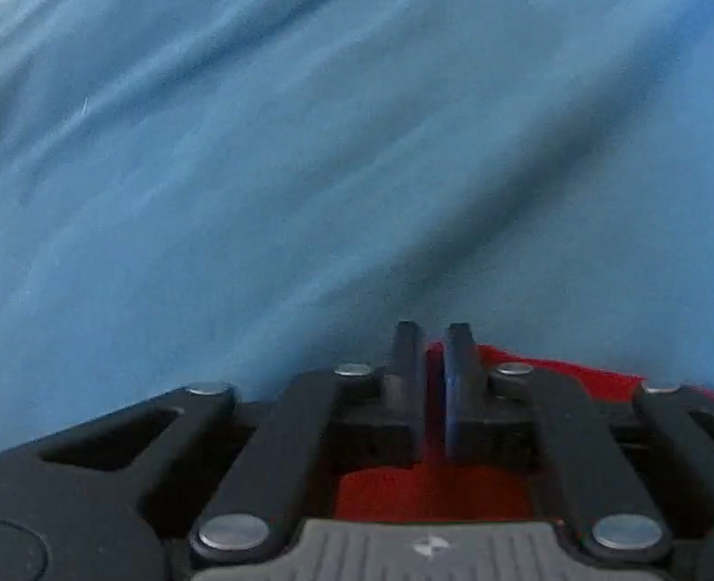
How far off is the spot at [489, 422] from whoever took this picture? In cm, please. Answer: About 9.3 cm from the camera.
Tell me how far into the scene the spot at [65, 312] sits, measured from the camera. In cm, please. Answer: About 19.1 cm.
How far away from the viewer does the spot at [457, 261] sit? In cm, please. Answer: I'd estimate 17.3 cm.
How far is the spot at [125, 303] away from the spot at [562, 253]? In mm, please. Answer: My estimate is 124 mm.
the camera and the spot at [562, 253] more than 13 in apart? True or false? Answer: false
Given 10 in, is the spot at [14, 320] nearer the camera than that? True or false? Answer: true
